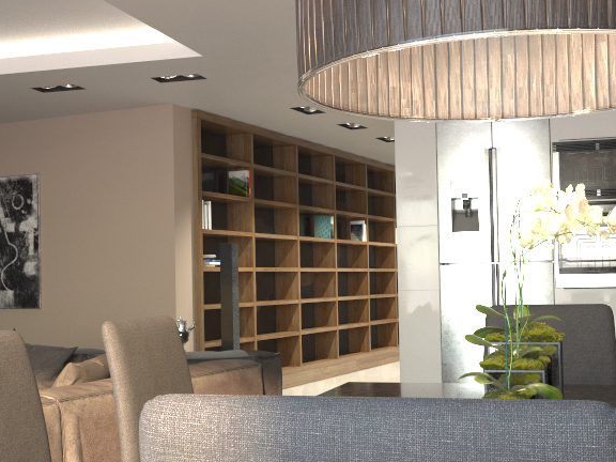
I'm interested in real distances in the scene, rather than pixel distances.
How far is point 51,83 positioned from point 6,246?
6.85ft

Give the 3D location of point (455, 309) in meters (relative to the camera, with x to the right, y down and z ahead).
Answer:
(1.15, 0.62, 7.35)

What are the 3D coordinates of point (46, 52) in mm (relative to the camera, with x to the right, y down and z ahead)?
(-1793, -1221, 6536)

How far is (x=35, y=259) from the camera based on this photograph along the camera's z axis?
26.9 ft

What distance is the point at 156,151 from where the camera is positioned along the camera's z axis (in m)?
7.70

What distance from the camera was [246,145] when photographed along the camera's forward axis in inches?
345

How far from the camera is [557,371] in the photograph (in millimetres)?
1945

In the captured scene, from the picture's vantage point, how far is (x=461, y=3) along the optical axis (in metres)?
1.43

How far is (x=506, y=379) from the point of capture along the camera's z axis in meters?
1.75

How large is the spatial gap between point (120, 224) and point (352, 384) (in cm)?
552

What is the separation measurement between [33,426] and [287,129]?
7382 millimetres

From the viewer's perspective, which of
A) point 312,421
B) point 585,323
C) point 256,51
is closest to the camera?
point 312,421

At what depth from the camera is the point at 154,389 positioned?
2295mm

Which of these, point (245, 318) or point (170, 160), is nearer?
point (170, 160)

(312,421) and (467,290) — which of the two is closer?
(312,421)

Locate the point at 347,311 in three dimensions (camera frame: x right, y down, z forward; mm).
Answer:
(468, 967, 11222)

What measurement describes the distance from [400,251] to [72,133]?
118 inches

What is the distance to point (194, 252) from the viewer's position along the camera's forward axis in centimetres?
783

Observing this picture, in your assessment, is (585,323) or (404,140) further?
(404,140)

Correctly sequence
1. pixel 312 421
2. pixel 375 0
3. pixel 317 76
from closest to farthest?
pixel 312 421
pixel 375 0
pixel 317 76

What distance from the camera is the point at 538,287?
7.17 m

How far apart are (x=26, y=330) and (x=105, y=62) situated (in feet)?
9.90

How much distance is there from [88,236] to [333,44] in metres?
6.69
